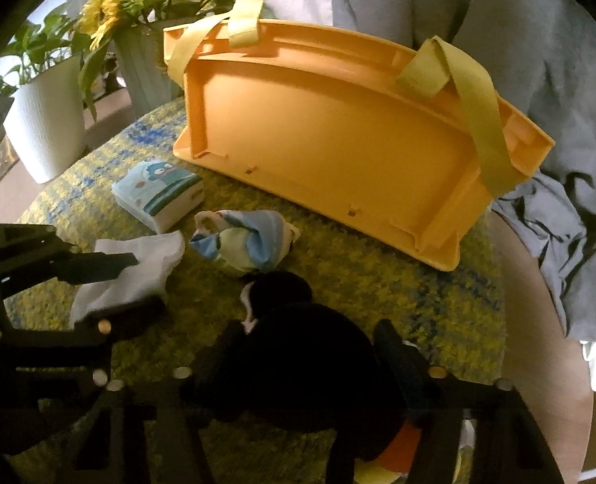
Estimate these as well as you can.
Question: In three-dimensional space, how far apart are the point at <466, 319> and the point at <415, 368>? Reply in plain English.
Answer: It comes to 125 mm.

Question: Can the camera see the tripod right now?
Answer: No

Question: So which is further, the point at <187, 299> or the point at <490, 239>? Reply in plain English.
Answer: The point at <490, 239>, it's more distant.

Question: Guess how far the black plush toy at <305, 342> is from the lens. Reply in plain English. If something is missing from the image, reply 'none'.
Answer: The depth is 90 mm.

